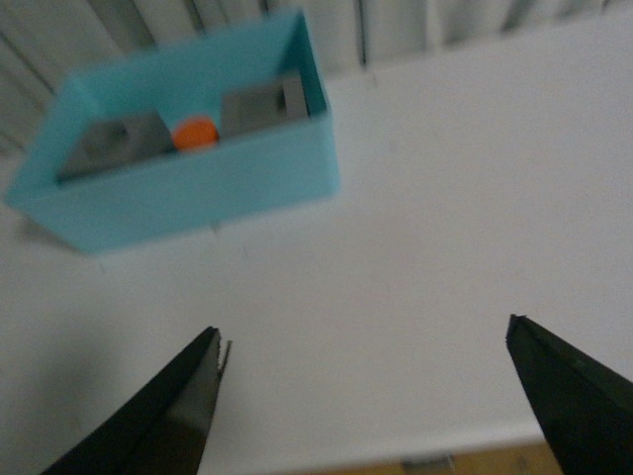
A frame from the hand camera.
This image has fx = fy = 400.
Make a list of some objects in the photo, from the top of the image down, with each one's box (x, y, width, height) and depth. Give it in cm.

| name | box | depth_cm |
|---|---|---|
| white curtain | [0, 0, 630, 153] | 48.3 |
| gray block | [222, 72, 86, 67] | 41.4 |
| gray block | [57, 112, 117, 69] | 42.7 |
| orange round object | [172, 116, 47, 35] | 41.4 |

